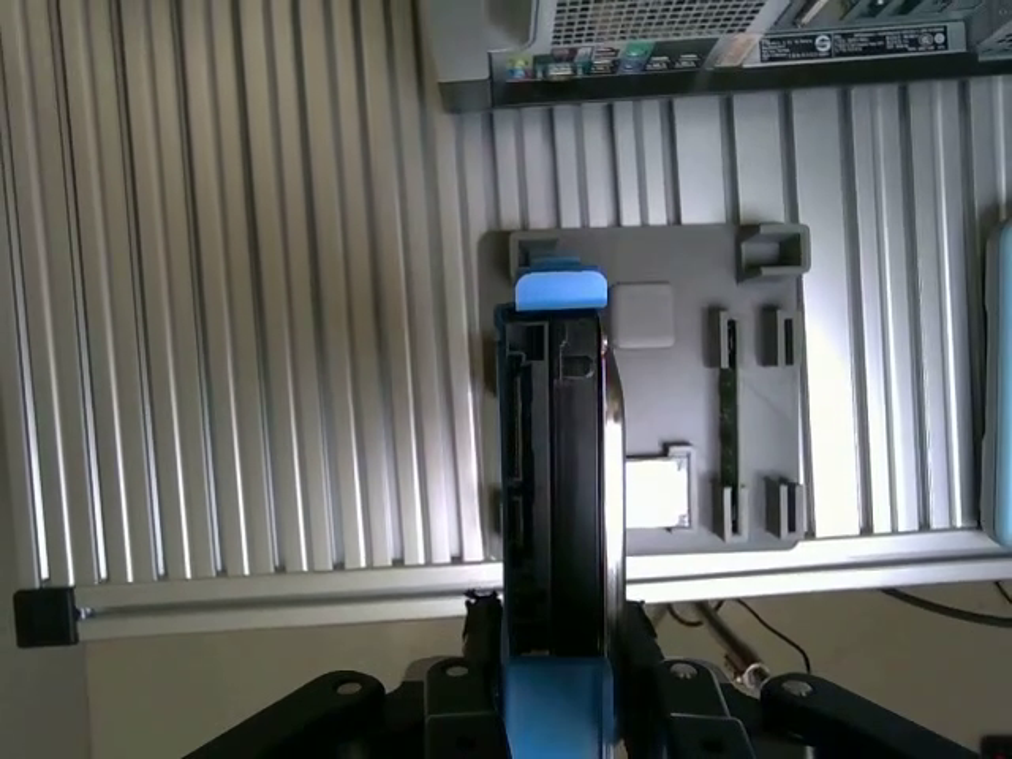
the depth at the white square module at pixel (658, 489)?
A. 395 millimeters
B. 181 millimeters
A.
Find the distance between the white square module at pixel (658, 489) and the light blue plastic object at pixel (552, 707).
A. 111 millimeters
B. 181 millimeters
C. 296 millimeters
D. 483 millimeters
C.
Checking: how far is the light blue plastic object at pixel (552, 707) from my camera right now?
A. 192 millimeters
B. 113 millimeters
B.
